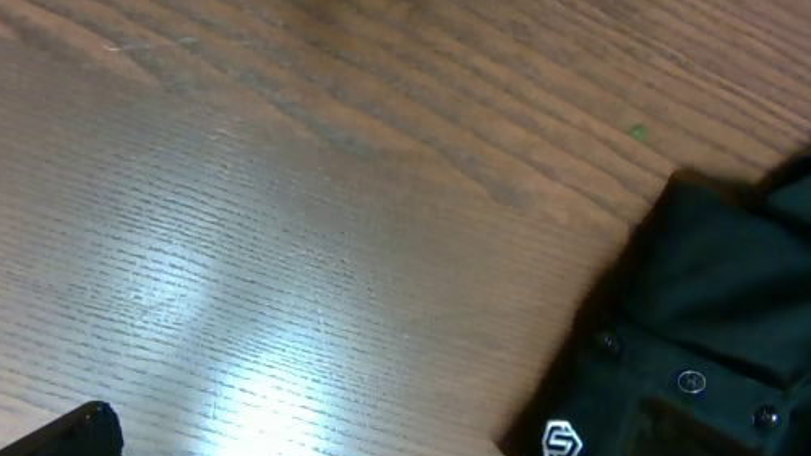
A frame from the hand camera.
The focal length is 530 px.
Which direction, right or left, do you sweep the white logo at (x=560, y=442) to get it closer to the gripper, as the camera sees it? Left
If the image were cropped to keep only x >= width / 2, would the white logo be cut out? No
